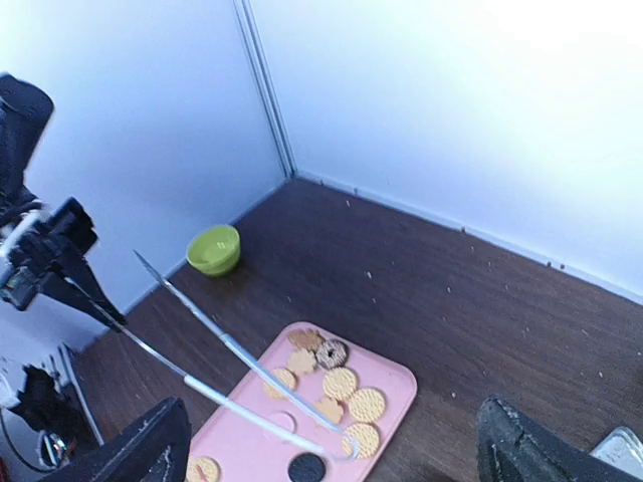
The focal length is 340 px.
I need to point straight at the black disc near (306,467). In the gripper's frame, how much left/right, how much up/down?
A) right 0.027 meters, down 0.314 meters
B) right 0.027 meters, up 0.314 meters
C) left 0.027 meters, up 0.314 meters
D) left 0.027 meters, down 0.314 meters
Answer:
D
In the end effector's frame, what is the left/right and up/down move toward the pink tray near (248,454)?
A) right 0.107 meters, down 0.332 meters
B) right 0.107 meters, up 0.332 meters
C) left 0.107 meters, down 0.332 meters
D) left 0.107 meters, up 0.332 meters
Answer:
C
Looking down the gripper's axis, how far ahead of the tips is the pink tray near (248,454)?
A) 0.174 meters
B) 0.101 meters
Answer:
A
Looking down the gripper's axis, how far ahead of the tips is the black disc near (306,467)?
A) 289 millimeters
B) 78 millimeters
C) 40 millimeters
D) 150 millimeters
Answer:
D
